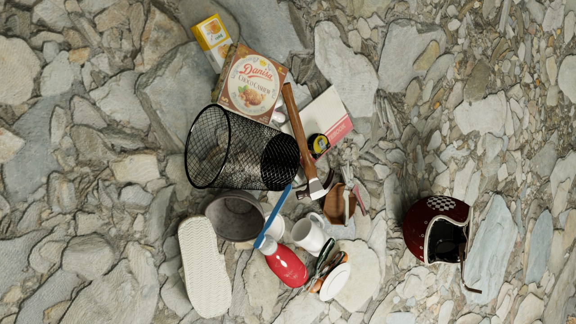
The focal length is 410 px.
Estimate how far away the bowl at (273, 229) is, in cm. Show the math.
Edges: (267, 203), (253, 245)
True size parallel to the image plane ≈ 11.4 cm
Size in pixels = √((267 - 253)² + (245 - 203)²) = 44 px
Depth = focal length × true size / size in pixels = 410 × 11.4 / 44 = 106.2 cm
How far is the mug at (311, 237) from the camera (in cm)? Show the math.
Edges: (296, 222), (326, 242)
True size parallel to the image plane ≈ 10.0 cm
Size in pixels = √((326 - 296)² + (242 - 222)²) = 36 px
Depth = focal length × true size / size in pixels = 410 × 10.0 / 36 = 113.9 cm
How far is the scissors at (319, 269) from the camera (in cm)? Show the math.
Edges: (331, 237), (300, 294)
True size parallel to the image plane ≈ 17.7 cm
Size in pixels = √((331 - 300)² + (294 - 237)²) = 65 px
Depth = focal length × true size / size in pixels = 410 × 17.7 / 65 = 111.6 cm
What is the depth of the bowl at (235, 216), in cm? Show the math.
Edges: (204, 214), (264, 214)
True size parallel to the image plane ≈ 14.3 cm
Size in pixels = 264 - 204 = 60 px
Depth = focal length × true size / size in pixels = 410 × 14.3 / 60 = 97.7 cm
